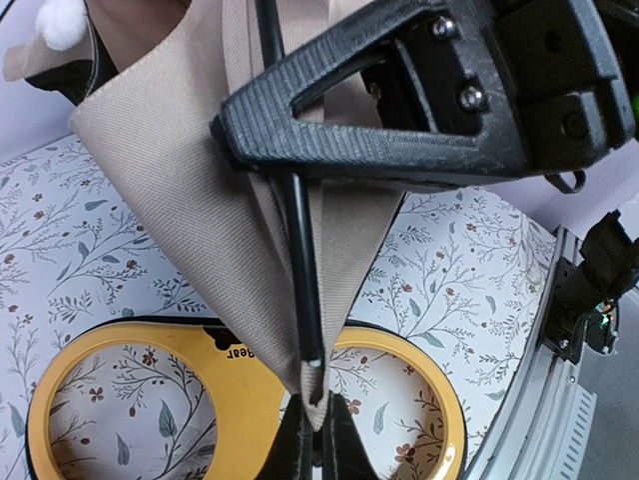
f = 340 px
Q: From the camera's point of view, which is nearer: the thin black pole at pixel (301, 250) or point (156, 267)?
A: The thin black pole at pixel (301, 250)
Q: In three-dimensional space, how far apart are the pet tent at pixel (170, 180) and the thin black pole at pixel (301, 250)?
A: 4.0 cm
Q: What's the distance from my viewpoint to the pet tent at pixel (170, 180)?
A: 8.5 cm
Q: Give the depth of point (530, 79) relative to the camera.
A: 7.5 cm
